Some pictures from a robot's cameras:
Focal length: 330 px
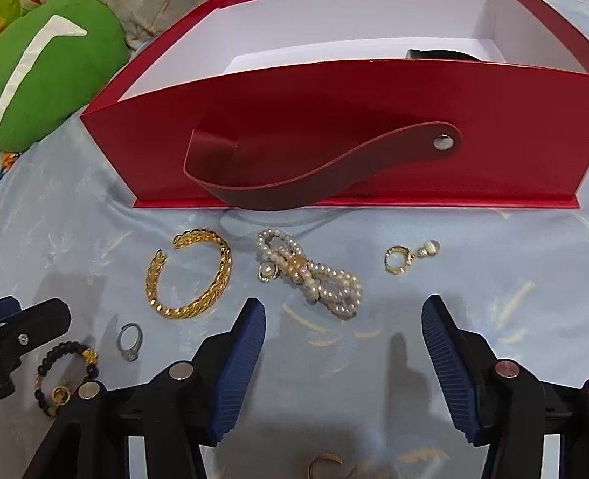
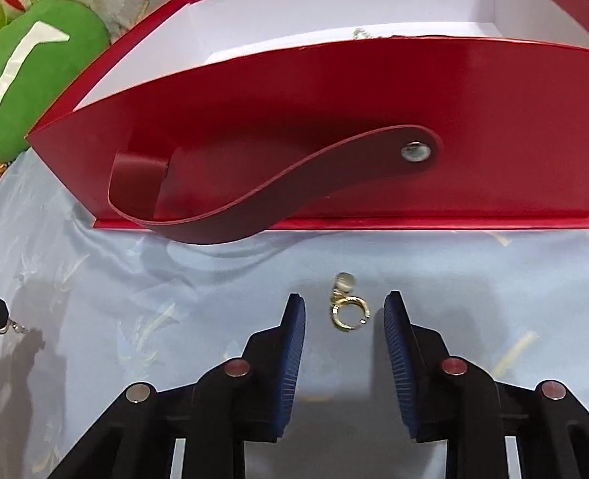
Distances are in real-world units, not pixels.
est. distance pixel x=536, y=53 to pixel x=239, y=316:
15.5 centimetres
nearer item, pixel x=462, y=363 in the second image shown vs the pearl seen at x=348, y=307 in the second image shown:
Pixel x=462, y=363 in the second image shown
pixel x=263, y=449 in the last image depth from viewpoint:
11.3 centimetres
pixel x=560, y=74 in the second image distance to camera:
6.9 centimetres
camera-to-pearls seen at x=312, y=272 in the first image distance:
16.7 centimetres
